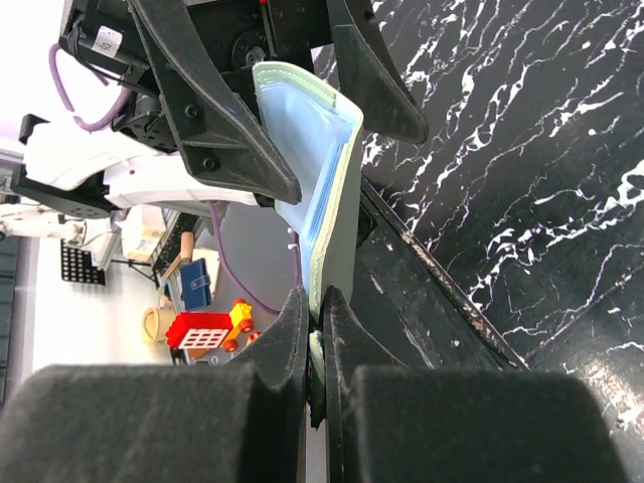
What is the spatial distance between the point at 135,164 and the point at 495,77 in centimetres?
44.8

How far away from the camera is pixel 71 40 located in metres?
0.245

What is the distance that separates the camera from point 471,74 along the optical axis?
0.468 m

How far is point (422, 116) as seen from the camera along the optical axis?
0.214 meters

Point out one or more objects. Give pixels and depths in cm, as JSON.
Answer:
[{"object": "holder", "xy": [303, 141], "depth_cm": 18.5}]

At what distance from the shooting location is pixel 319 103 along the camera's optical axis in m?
0.166

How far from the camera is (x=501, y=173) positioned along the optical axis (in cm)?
42.2

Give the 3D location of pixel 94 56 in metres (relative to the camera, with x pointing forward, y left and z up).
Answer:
(0.263, 0.154, 0.127)

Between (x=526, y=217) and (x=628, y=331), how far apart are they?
0.132m

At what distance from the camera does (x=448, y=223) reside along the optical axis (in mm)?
459

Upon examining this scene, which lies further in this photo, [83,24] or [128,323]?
[128,323]

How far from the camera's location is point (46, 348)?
7.037 ft

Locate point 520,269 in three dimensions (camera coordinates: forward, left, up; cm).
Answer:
(39.1, -19.8, -2.4)

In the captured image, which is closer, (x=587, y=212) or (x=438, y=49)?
(x=587, y=212)

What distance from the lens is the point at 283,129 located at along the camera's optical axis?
0.190m

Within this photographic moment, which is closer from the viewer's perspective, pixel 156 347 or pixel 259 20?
pixel 259 20

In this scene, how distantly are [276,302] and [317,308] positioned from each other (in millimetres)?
569

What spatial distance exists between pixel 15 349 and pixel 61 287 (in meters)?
0.523
